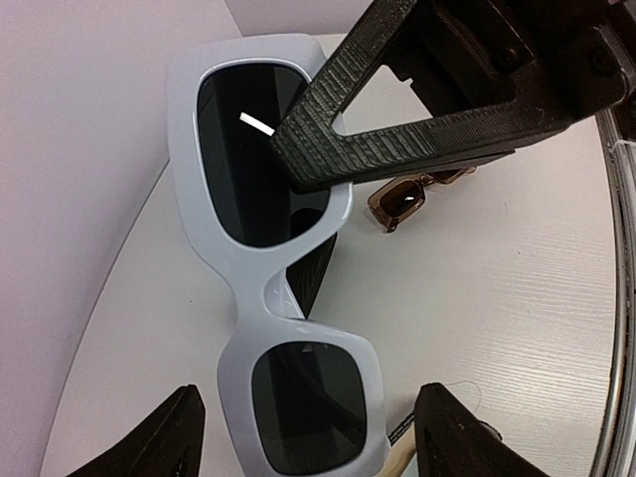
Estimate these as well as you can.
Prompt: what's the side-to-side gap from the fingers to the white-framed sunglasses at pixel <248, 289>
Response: Left 0.014 metres

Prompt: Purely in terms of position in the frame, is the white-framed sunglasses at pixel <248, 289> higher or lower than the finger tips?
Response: Higher

